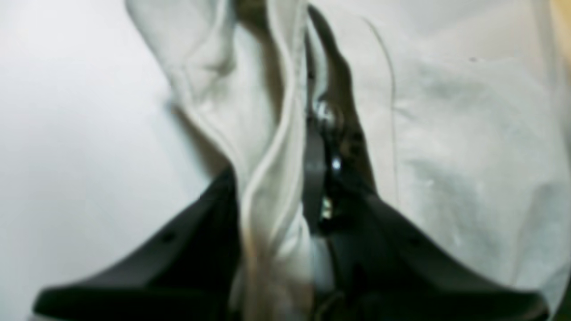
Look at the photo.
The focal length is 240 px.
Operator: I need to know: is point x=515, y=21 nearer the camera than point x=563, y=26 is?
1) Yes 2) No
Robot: 1
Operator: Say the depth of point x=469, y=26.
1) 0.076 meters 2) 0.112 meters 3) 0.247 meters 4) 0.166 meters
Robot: 4
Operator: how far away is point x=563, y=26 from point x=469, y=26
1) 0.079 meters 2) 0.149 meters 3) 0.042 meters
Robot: 2
